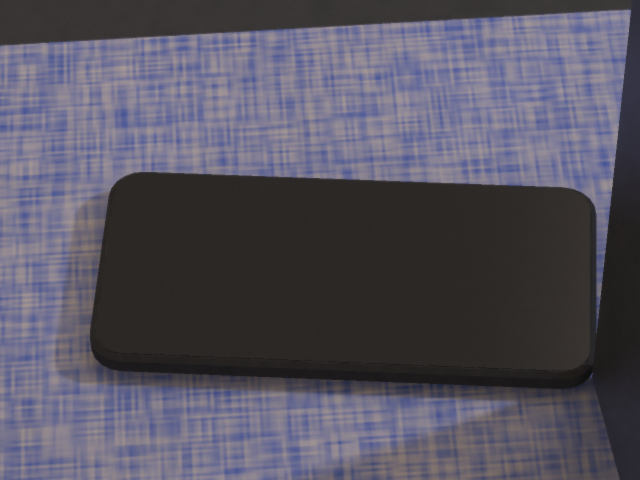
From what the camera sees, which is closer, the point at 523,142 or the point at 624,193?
the point at 624,193

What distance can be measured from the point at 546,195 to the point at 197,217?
110mm

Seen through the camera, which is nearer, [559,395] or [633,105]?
[633,105]

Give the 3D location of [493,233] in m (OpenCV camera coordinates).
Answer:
(0.054, -0.002, 0.861)

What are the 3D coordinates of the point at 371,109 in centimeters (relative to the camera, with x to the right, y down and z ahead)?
(1.7, -4.3, 90.4)

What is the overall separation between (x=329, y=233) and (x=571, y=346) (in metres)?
0.09

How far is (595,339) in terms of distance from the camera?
2.746ft

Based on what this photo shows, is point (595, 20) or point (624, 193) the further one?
point (595, 20)

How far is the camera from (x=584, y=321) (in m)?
0.84

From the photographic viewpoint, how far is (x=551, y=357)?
2.728 feet

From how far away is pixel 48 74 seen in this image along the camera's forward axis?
3.004ft

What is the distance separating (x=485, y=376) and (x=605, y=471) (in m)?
0.05

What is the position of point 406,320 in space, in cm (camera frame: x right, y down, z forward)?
(2.6, 2.4, 84.1)

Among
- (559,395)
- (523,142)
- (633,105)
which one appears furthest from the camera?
(523,142)

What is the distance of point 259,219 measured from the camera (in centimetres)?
86.6

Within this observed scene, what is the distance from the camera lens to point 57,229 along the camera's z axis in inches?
34.46

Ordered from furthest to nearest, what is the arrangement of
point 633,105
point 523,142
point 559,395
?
point 523,142, point 559,395, point 633,105

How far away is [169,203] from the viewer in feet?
2.86

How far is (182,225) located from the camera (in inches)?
34.05

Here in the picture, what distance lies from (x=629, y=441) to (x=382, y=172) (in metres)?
0.14

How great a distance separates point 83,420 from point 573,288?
0.15 metres

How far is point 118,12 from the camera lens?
5.874ft

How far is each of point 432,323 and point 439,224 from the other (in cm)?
3.8
